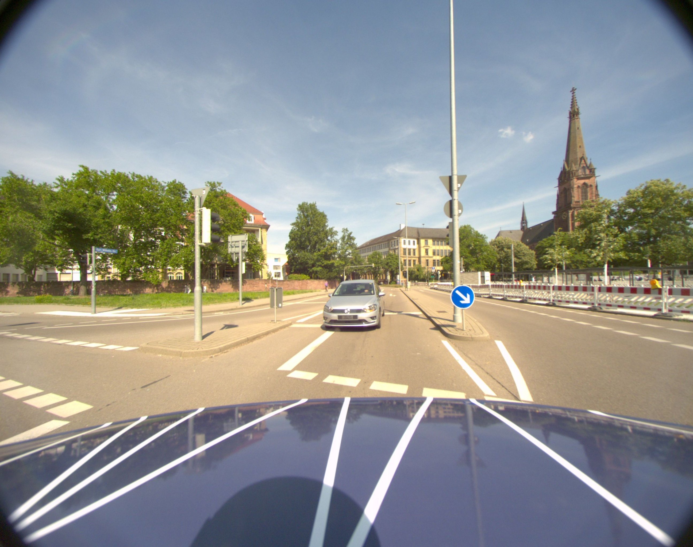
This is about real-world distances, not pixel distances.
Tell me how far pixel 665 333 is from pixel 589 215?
72.0 meters

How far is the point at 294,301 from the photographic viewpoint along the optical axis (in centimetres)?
2271

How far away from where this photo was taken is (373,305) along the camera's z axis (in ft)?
25.4

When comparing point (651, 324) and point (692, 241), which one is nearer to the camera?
point (651, 324)

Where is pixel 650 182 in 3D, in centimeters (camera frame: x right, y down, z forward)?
(5835, -1800, 4697)

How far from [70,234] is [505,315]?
3265 cm

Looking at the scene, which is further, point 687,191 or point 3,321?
point 687,191

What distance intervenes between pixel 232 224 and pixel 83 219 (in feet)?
64.9

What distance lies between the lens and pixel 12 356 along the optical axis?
5.80 metres

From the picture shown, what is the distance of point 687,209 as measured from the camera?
4376cm

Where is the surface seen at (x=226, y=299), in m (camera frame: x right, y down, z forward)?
(-10.67, 2.05, 21.33)

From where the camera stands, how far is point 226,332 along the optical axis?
848 cm

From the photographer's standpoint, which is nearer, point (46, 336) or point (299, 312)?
point (46, 336)

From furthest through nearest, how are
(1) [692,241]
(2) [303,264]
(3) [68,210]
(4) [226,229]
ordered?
1. (2) [303,264]
2. (1) [692,241]
3. (4) [226,229]
4. (3) [68,210]

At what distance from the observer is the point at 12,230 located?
1262 inches

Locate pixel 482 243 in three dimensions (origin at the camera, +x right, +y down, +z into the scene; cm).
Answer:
(4349, -1046, 7844)

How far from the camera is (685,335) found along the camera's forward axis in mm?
6480

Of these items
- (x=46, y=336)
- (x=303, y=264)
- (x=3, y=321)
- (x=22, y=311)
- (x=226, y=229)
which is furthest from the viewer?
(x=303, y=264)

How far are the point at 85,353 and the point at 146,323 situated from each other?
18.8 feet

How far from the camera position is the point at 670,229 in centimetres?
4589

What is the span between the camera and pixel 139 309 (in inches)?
580

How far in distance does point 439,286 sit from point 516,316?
3158 centimetres

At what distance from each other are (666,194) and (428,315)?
229ft
